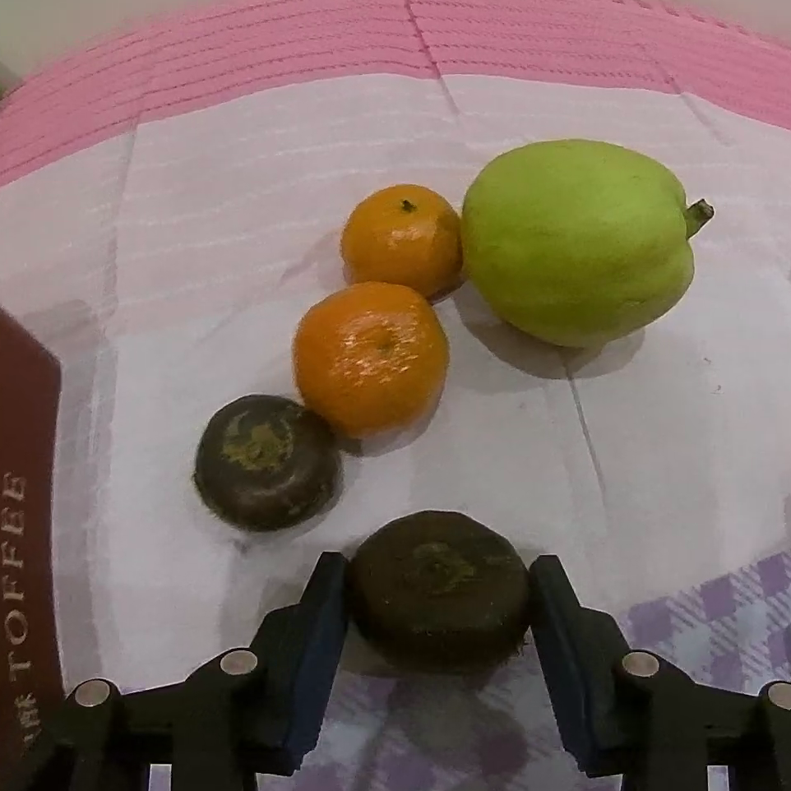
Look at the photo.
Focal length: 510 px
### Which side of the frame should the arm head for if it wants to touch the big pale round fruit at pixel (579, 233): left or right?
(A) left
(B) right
(B)

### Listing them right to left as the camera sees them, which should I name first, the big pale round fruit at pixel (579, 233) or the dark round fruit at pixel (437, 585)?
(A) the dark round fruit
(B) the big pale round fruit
(B)

